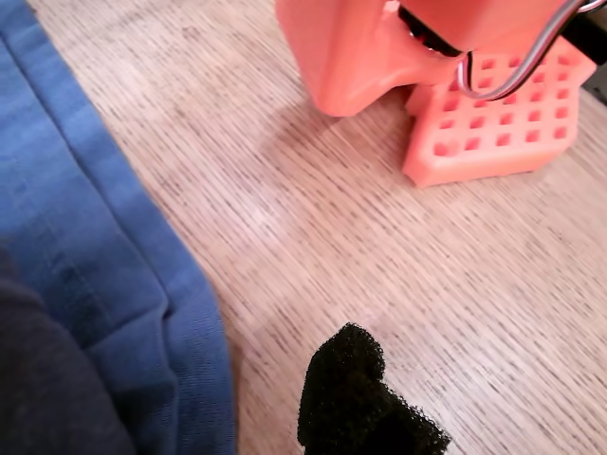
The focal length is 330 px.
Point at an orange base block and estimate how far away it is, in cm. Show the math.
Pixel: (493, 118)
Edge pixels: (407, 151), (578, 93)
Size in the image = √((578 − 407)² + (151 − 93)²) = 181 px
Actual size ≈ 7.5 cm
Depth = focal length × actual size / size in the image = 330 × 7.5 / 181 = 13.7 cm
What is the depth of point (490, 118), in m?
0.133
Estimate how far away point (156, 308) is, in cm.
11.6
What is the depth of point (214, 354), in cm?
11.2
